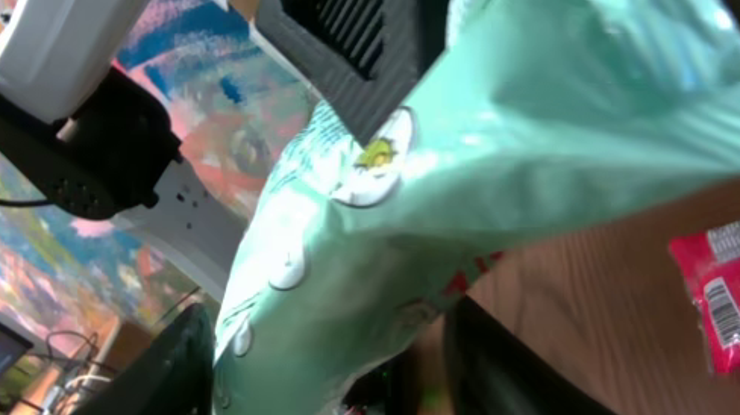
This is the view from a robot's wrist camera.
1. What direction, left or right, puts the gripper in line with the red snack packet?
(A) left
(B) right
B
2. Compute the distance along the gripper's forward axis from the finger tips to the red snack packet.
(A) 0.098 m
(B) 0.203 m
(C) 0.023 m
(D) 0.047 m
B
